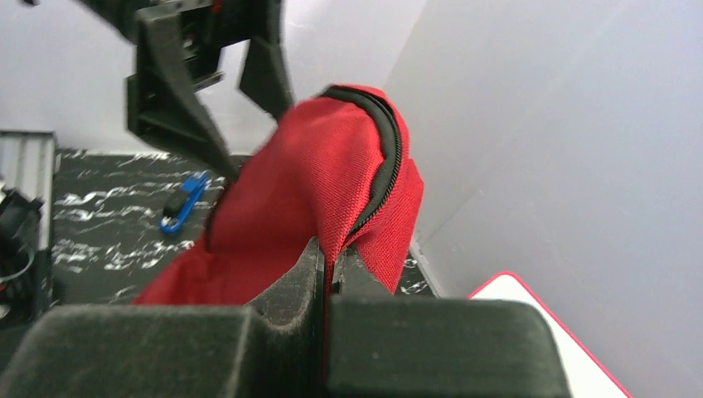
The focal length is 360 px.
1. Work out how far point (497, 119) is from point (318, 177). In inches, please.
About 26.0 in
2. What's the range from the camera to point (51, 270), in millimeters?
About 562 mm
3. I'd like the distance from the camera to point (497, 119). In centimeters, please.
About 71.5 cm
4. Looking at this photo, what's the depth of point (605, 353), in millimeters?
About 578 mm
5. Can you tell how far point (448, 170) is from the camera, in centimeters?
About 82.6 cm
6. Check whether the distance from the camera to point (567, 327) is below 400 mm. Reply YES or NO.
NO
